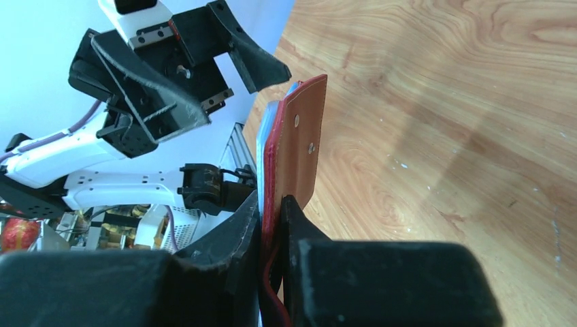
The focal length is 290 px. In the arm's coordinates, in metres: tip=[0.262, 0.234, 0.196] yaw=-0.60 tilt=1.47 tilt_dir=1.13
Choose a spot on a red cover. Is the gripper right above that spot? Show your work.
Red cover: at (291, 146)
Where the gripper would land: (469, 241)
Error right in the picture ≈ 0.018 m, ignoring height (the point only appears left of the landing spot because of the viewpoint)
Error up in the picture ≈ 0.021 m
Picture right, in the arm's axes = (cos(yaw), sin(yaw)) = (cos(-0.60), sin(-0.60)) = (0.825, -0.565)
Picture up, in the arm's axes = (-sin(yaw), cos(yaw)) = (0.565, 0.825)
Move = error right × picture right + error up × picture up = 0.018 × (0.825, -0.565) + 0.021 × (0.565, 0.825) = (0.027, 0.007) m
New position = tip + move = (0.262, 0.234) + (0.027, 0.007) = (0.289, 0.241) m
Distance to move = √(0.027² + 0.007²) = 0.028 m
Lined up (within 0.02 m)? 0.028 ≥ 0.02, so no
